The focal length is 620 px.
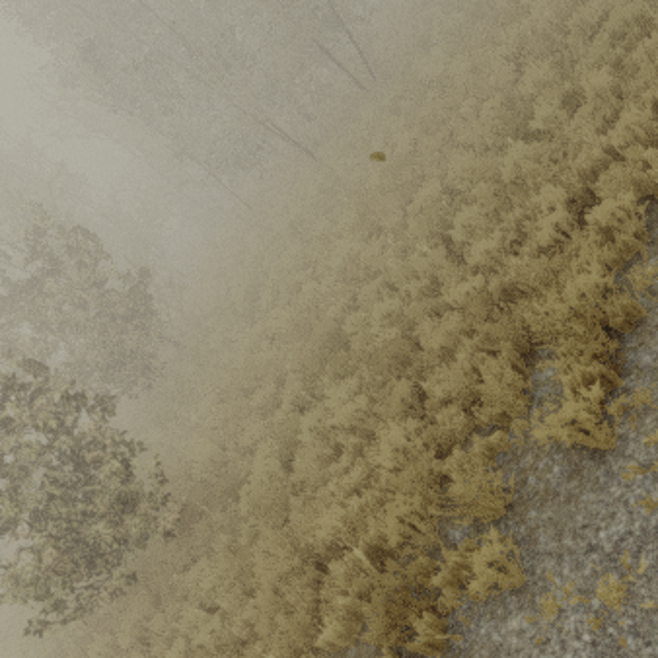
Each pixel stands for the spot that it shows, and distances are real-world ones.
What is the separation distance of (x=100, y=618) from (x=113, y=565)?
2.58m

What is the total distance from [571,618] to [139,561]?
9.63 m

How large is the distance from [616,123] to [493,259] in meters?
2.09

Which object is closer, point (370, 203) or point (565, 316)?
point (565, 316)

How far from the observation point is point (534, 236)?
7146mm

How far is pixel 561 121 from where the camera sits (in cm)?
859

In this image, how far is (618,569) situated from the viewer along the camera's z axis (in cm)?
385

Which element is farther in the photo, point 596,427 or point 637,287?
point 637,287

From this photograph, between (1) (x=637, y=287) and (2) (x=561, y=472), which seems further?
(1) (x=637, y=287)

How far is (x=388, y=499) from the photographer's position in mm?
6012

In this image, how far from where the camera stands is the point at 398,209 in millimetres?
11974

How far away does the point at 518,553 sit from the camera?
4.46m

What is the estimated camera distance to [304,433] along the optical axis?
28.0 feet

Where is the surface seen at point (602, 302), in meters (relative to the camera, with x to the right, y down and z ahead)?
(2.40, -0.22, 5.19)

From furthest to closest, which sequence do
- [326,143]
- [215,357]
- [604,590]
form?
[326,143], [215,357], [604,590]

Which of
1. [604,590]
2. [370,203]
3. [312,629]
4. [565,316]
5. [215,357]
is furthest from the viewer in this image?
[215,357]

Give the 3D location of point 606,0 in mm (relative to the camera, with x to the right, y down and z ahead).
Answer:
(4257, -4967, 9391)

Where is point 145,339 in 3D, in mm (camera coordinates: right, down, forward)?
(-4720, 365, 17342)

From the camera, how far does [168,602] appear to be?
31.0ft

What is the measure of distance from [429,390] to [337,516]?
1746mm

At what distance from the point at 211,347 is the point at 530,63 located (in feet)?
34.5

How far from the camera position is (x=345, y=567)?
5.94 metres

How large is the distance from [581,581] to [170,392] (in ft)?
48.9
